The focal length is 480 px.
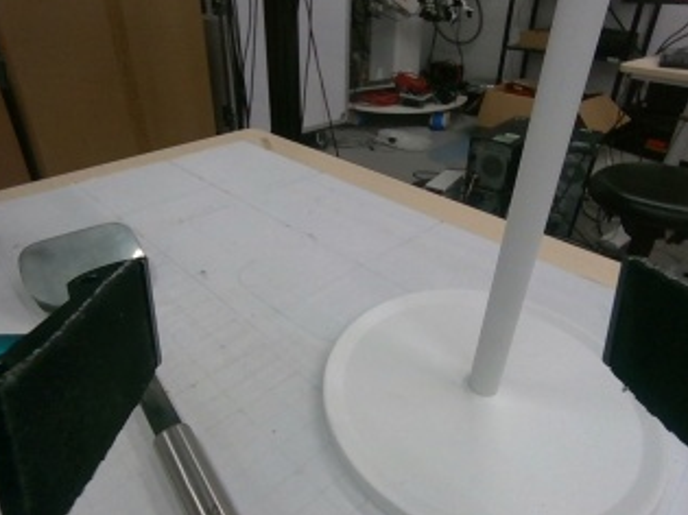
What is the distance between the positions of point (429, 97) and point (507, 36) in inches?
27.93

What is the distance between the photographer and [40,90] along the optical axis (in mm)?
1670

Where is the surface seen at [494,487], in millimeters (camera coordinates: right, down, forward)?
(78, 120, 249)

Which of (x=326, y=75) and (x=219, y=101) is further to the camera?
(x=326, y=75)

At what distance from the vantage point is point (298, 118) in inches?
62.93

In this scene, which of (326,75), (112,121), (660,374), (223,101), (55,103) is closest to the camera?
(660,374)

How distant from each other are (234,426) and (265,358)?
0.198 feet

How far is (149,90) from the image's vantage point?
1.944 m

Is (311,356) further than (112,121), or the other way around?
(112,121)

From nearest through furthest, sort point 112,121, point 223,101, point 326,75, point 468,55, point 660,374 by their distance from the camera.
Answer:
point 660,374 → point 112,121 → point 223,101 → point 326,75 → point 468,55

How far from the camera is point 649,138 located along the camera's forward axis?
2.631 m

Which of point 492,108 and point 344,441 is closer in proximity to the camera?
point 344,441

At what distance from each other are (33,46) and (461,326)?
188.0cm

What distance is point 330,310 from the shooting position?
15.40 inches

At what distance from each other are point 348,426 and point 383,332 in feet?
0.285

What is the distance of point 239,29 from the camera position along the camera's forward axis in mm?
1526

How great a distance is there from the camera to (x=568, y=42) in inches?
7.48

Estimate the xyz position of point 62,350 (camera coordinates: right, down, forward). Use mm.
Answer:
(-36, 12, 60)

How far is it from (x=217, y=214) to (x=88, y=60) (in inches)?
63.44

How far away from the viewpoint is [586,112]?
2440mm

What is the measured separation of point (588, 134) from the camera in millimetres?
1851

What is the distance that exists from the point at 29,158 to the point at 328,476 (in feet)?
6.709

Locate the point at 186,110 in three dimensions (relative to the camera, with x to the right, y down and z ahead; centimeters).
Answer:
(-70.4, -66.0, 209.3)
